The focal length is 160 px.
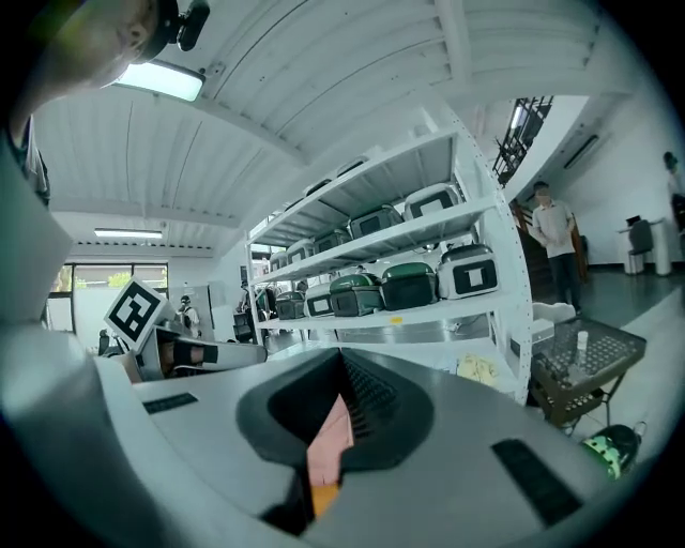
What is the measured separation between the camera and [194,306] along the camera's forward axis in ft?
9.717

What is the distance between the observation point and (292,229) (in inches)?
59.10

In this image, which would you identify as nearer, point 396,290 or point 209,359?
point 209,359

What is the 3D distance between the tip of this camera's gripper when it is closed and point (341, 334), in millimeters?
3425

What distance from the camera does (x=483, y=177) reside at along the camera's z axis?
1.846 ft

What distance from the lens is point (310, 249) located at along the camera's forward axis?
1330 mm

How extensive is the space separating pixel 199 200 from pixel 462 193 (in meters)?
3.371

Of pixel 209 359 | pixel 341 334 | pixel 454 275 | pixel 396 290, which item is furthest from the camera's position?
pixel 341 334

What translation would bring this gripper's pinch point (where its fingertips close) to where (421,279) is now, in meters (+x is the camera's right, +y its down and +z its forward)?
(0.414, -0.015, 0.692)

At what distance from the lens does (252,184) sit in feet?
6.641

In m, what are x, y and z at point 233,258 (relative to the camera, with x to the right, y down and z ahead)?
(-3.294, -0.426, 4.324)

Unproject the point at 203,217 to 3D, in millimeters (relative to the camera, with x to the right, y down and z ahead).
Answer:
(-2481, -977, 2274)

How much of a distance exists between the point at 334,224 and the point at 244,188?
1673 mm

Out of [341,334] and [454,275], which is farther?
[341,334]

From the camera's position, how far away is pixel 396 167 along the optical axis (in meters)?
0.871

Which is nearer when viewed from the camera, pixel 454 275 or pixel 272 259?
pixel 454 275

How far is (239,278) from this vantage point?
428.4 cm

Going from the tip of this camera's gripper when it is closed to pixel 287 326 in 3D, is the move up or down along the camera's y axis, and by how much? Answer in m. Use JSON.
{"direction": "down", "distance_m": 0.374}

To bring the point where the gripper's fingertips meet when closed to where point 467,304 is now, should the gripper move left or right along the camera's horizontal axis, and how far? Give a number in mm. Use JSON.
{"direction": "right", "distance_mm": 533}

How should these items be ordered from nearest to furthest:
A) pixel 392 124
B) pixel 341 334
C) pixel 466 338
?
pixel 392 124 → pixel 466 338 → pixel 341 334

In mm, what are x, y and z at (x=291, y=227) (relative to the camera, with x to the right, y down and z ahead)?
(-485, -425, 1452)

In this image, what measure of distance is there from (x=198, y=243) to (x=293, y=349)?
3.922 m

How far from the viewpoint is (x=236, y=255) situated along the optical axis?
4404 mm

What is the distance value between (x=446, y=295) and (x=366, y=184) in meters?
0.857

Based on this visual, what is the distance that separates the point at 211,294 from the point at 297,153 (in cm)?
389.4

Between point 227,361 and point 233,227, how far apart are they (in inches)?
135.44

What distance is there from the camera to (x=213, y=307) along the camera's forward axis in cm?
337.4
